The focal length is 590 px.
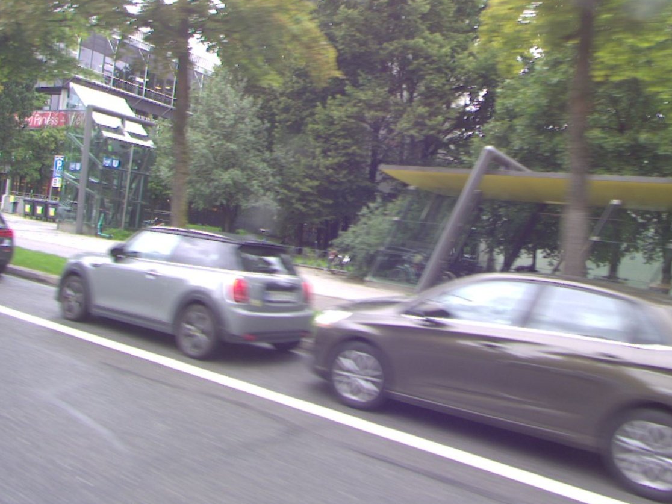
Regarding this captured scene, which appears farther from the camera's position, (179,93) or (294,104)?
(294,104)

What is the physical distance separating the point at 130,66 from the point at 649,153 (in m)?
15.7

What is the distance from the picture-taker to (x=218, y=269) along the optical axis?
276 inches

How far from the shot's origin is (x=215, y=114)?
86.9 ft

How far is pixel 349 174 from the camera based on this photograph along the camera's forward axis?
2952cm

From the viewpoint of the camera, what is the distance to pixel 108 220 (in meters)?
30.9

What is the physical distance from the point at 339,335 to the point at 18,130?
6166 centimetres

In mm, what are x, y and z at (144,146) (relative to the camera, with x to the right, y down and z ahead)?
(-9057, -4871, 29181)

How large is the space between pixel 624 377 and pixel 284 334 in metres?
4.10

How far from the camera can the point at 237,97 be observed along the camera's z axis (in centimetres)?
2884

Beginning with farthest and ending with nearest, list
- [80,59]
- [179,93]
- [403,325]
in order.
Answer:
[80,59], [179,93], [403,325]

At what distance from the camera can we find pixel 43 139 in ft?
169

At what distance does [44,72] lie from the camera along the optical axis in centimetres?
1813

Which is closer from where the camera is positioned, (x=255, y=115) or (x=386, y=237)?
(x=386, y=237)

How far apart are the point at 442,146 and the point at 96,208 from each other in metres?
18.2

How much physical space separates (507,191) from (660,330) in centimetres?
1327

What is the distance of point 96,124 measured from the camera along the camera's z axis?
2803cm

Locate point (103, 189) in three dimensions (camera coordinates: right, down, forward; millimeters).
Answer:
(-11521, -2975, 30766)

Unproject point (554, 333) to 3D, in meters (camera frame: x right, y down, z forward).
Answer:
(1.80, 0.64, 4.73)

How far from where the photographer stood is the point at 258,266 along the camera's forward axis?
723 cm

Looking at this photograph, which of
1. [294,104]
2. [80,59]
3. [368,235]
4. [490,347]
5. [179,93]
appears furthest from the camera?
[294,104]

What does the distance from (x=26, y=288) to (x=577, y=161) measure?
9.41 m

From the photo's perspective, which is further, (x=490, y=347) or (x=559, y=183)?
(x=559, y=183)
